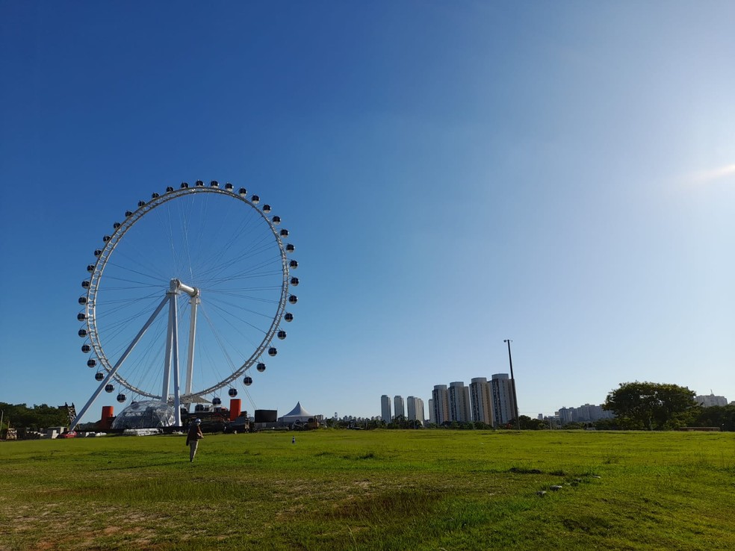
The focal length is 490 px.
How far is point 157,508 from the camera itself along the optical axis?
10.9 metres

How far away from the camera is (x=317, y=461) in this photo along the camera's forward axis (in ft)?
65.6

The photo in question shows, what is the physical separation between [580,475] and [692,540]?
5.81 meters

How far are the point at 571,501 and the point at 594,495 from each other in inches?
37.9

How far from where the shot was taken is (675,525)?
8367 millimetres

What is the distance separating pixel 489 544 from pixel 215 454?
20.8 m

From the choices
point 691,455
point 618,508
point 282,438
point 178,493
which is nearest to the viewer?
point 618,508

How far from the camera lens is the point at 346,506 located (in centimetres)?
1038

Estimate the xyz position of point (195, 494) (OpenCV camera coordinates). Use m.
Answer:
(-4.38, 5.57, 12.45)

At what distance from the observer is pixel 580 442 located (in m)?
31.2

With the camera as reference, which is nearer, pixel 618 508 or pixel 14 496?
pixel 618 508

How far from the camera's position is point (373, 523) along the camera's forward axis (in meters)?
8.88

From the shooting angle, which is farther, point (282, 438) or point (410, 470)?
point (282, 438)

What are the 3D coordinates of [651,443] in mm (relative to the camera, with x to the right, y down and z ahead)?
(15959, 9458, 27500)

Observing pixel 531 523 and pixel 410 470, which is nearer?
pixel 531 523

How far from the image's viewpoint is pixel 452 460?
1903cm

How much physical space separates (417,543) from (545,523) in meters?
2.37

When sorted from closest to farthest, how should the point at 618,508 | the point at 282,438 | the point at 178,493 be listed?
1. the point at 618,508
2. the point at 178,493
3. the point at 282,438

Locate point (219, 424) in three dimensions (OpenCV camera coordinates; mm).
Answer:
(-22272, 22498, 73938)

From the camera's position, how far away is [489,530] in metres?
8.03

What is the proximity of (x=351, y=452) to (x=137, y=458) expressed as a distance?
10.6m

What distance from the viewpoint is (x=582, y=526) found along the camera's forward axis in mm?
8172

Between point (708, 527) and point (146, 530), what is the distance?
9.87 m
